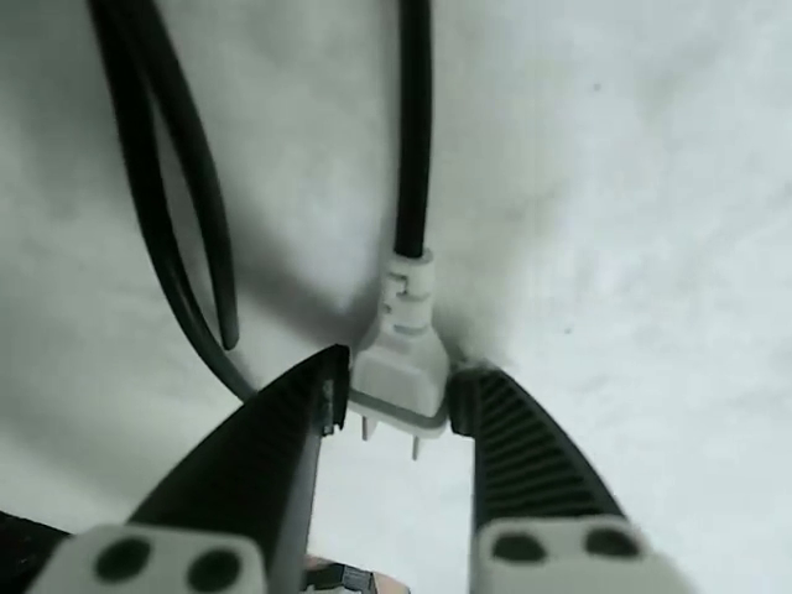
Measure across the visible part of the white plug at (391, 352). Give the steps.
True size ≈ 1.8 cm
Edges: (357, 351), (446, 355)
Size in pixels = sqrt((446 - 357)^2 + (355 - 351)^2) = 89 px
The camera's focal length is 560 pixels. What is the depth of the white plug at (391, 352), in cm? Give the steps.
Depth = focal length * true size / size in pixels = 560 * 1.8 / 89 = 11.3 cm
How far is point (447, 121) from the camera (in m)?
0.083
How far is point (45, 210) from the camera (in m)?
0.105
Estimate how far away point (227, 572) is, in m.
0.072
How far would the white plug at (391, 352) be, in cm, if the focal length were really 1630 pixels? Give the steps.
Depth = focal length * true size / size in pixels = 1630 * 1.8 / 89 = 33.0 cm
